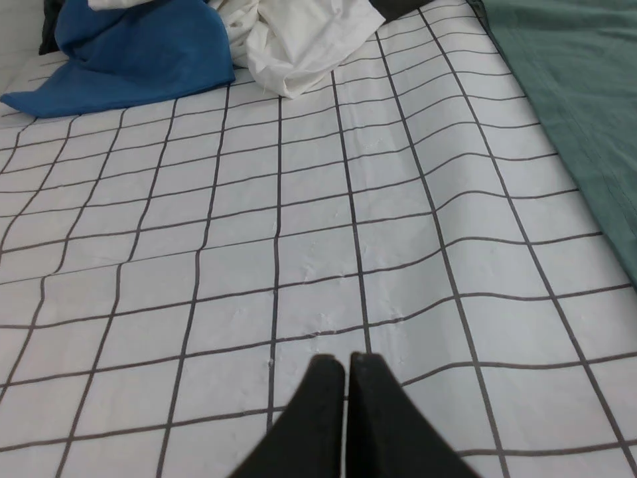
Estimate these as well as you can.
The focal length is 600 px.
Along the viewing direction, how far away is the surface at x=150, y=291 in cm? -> 35.2cm.
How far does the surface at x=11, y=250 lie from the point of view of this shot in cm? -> 41.3cm.
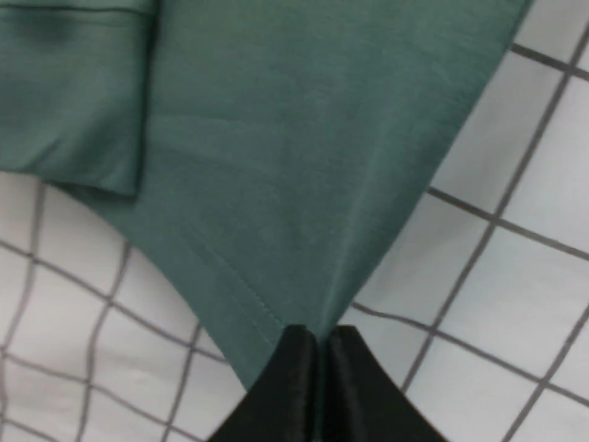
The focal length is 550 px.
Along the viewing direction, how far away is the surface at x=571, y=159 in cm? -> 15.6cm.
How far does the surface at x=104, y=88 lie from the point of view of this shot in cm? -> 18.0cm.
